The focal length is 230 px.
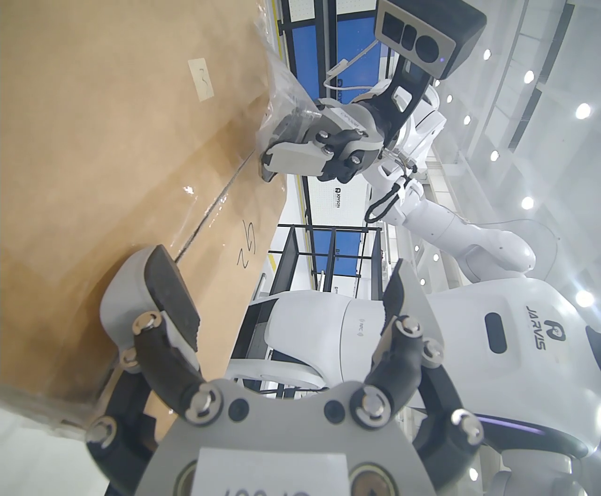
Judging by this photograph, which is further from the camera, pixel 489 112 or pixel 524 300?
pixel 489 112

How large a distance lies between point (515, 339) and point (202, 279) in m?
0.451

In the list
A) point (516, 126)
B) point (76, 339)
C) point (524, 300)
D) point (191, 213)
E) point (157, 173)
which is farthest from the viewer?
point (516, 126)

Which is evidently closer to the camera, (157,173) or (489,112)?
(157,173)

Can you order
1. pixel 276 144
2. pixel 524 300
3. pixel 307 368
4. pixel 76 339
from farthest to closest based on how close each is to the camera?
pixel 307 368 > pixel 524 300 > pixel 276 144 > pixel 76 339

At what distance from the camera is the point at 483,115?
3674mm

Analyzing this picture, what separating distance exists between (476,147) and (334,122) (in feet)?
17.502

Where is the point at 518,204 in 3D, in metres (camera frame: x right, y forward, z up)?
(3.628, 3.296, 0.755)

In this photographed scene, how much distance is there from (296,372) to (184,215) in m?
0.509

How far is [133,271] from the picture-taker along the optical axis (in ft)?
0.268

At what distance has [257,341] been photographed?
690 millimetres

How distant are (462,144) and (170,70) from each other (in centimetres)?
563.1

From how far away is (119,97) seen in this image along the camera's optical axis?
0.273 feet

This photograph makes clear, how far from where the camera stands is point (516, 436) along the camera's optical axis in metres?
0.289

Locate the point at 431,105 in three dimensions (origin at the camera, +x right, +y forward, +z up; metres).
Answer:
(0.180, 0.268, 0.182)

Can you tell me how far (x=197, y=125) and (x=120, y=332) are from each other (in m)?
0.118

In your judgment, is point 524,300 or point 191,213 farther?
point 524,300

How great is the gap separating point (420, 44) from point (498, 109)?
208.11 inches

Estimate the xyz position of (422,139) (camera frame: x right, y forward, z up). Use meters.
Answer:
(0.161, 0.260, 0.134)

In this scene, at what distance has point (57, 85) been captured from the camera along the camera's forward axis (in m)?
0.062

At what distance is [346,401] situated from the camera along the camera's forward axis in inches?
2.27

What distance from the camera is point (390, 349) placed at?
7.2 cm

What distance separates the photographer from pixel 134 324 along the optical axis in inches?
2.82
